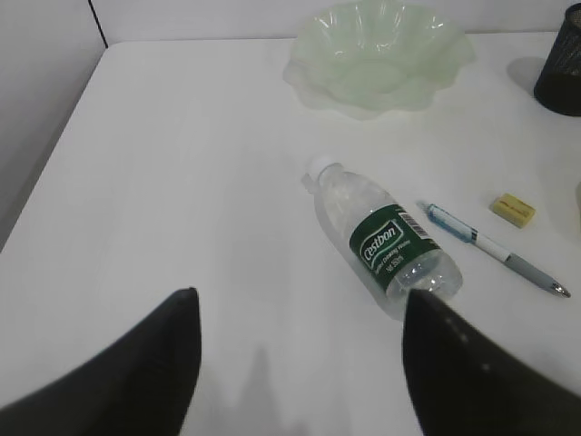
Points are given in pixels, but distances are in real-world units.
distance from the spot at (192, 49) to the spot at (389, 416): 54.3cm.
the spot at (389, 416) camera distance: 32.3cm.
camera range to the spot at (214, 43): 66.1cm.
